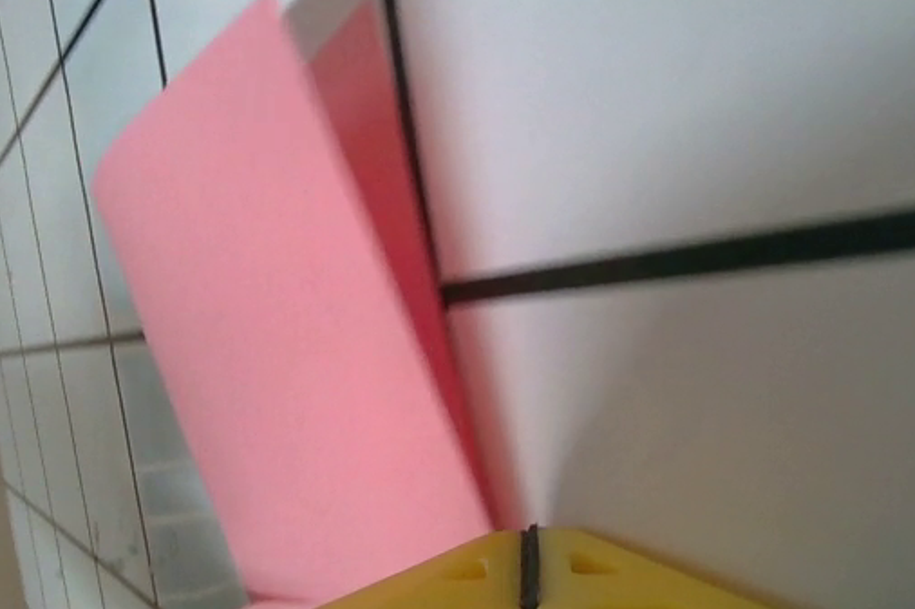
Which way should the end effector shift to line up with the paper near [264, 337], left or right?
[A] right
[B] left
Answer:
[B] left
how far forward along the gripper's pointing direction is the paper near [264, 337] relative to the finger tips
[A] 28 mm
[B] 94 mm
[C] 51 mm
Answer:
[C] 51 mm
